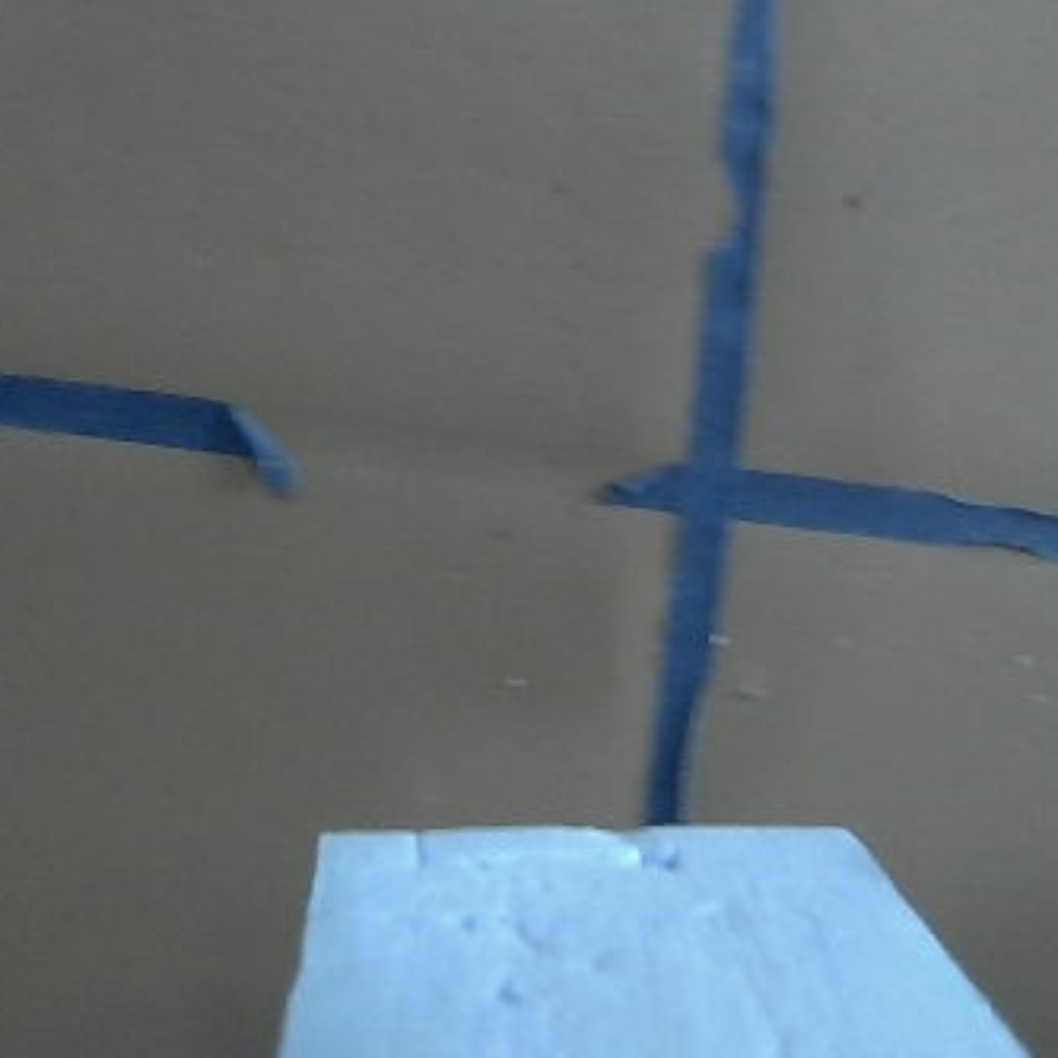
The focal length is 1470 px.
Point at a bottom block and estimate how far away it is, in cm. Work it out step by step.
Location: (694, 1002)
Edges: (290, 1005), (986, 1005)
Apparent size = 986 − 290 = 696 px
Real size ≈ 6.6 cm
Distance from the camera = focal length × real size ÷ apparent size = 1470 × 6.6 ÷ 696 = 13.9 cm
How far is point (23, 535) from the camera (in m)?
0.269
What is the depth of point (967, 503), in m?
0.274
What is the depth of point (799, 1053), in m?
0.132
